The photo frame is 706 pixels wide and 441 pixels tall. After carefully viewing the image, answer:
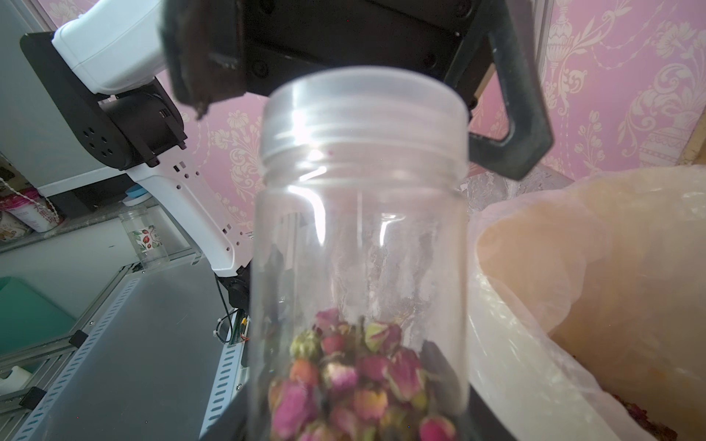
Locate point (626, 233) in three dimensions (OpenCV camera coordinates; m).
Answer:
(0.231, 0.013, 0.209)

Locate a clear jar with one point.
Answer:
(362, 229)

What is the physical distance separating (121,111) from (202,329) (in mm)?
424

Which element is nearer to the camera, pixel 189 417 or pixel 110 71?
pixel 110 71

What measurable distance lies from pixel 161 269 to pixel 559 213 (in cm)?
93.8

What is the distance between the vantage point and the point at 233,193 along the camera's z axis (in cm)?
71.6

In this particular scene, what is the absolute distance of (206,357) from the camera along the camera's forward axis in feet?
1.569

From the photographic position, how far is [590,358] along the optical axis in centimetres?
29.1

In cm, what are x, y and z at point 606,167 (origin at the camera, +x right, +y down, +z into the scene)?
(55.5, -9.9, 54.2)

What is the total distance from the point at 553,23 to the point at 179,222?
0.863 m

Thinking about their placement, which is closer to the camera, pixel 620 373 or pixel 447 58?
pixel 447 58

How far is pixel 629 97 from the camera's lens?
1.541 ft

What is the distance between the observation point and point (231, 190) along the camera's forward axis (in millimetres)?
712

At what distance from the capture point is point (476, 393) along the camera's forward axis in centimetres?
6.9

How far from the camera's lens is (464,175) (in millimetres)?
60

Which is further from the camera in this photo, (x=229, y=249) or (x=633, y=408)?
(x=229, y=249)

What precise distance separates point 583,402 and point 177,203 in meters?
0.425

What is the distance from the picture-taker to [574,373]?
0.113m
